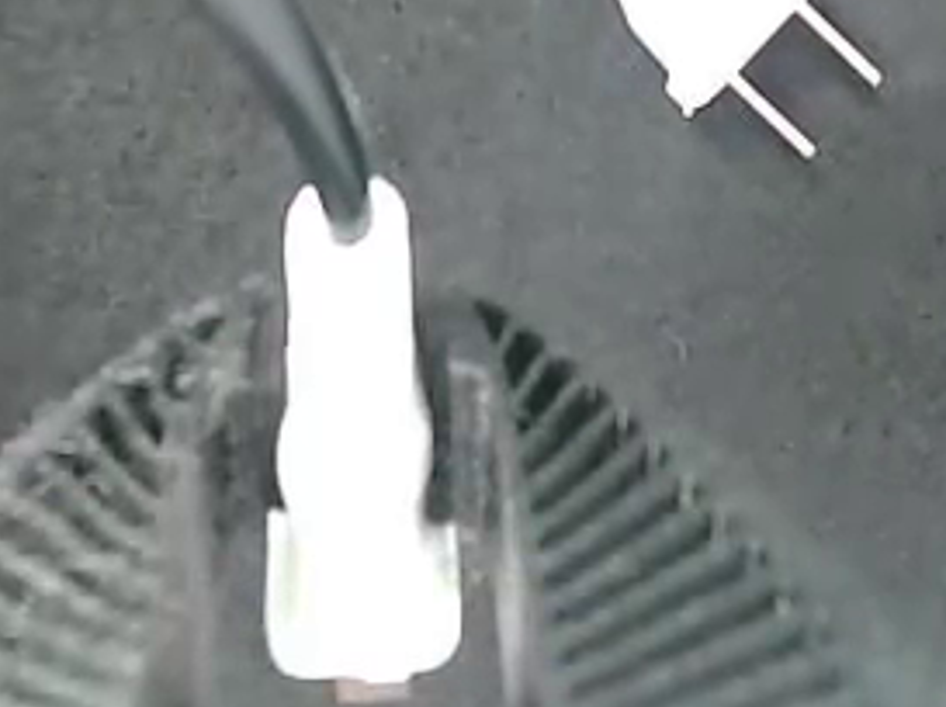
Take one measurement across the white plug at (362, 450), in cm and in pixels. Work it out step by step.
True size: about 3.3 cm
Endpoints: (362, 237), (362, 681)
Size in pixels = 681 - 237 = 444 px
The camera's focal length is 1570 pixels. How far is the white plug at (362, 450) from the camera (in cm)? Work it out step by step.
Depth = focal length * true size / size in pixels = 1570 * 3.3 / 444 = 11.7 cm
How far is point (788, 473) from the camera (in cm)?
19.3
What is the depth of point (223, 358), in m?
0.116
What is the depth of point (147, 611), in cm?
9.2
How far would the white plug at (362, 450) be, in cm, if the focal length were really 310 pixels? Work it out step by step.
Depth = focal length * true size / size in pixels = 310 * 3.3 / 444 = 2.3 cm
